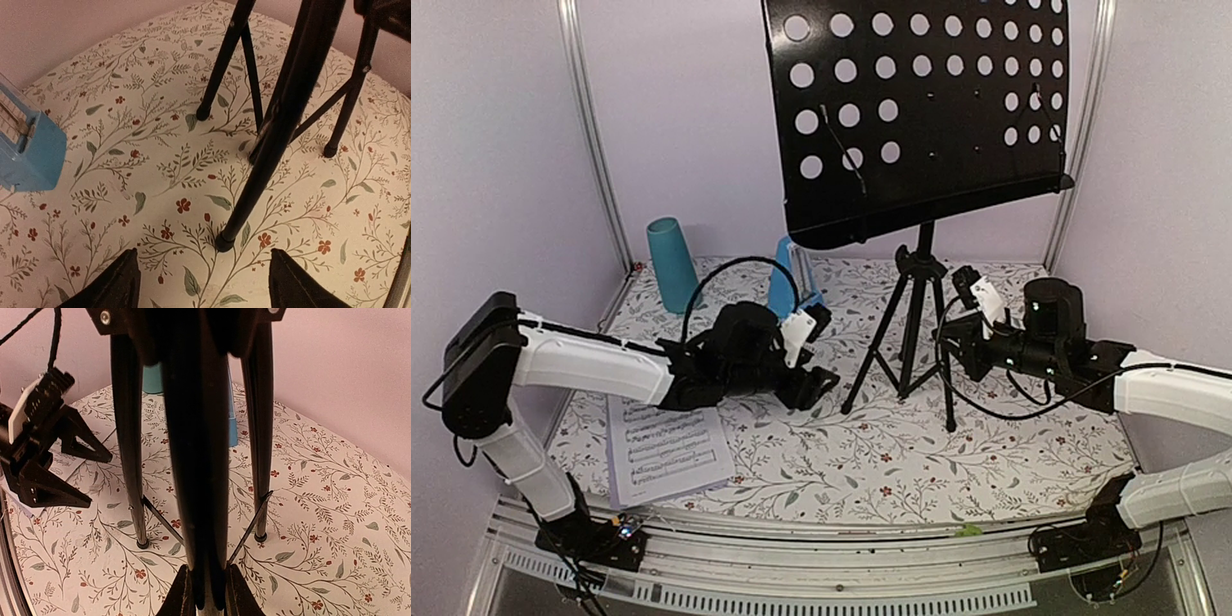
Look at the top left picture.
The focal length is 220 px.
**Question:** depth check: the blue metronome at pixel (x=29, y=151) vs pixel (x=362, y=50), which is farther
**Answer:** The blue metronome at pixel (x=29, y=151)

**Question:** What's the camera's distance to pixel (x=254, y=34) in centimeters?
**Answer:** 45.8 cm

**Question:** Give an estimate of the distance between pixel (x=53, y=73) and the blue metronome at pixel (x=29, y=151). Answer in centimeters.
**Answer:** 27.8 cm

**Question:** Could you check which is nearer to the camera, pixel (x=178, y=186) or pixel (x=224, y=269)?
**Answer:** Pixel (x=224, y=269)

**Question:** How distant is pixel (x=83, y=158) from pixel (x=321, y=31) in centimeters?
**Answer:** 29.1 cm

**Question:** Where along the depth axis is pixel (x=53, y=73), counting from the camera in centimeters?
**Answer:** 37.8 cm

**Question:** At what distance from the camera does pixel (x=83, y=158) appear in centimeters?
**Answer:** 26.5 cm

